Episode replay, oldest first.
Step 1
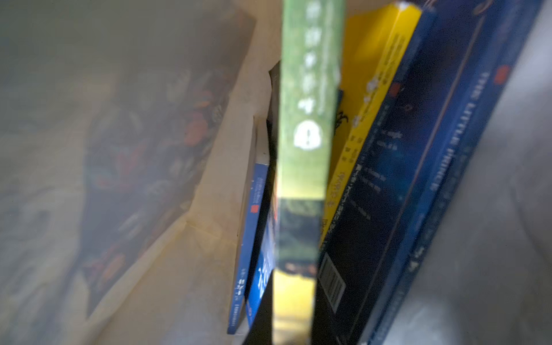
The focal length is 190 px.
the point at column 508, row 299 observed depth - 7.8 centimeters
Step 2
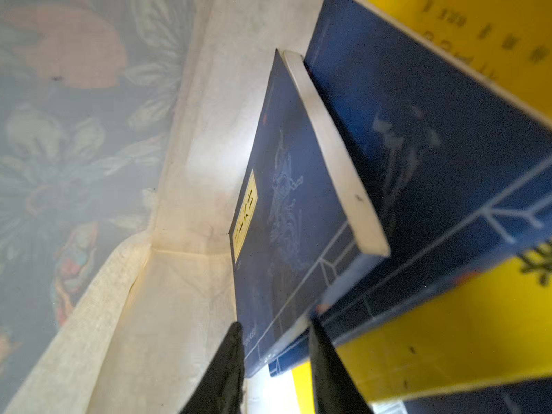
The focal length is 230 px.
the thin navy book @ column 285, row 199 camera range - 10.9 centimeters
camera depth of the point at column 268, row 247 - 12.4 centimeters
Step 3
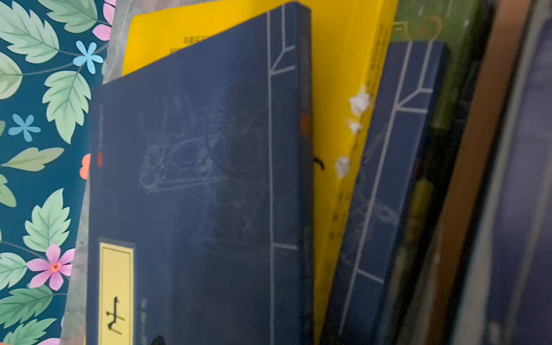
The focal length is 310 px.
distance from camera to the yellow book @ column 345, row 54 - 9.4 centimeters
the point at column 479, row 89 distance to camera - 8.8 centimeters
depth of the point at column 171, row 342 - 11.3 centimeters
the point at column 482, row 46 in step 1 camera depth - 7.7 centimeters
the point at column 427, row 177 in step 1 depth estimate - 8.7 centimeters
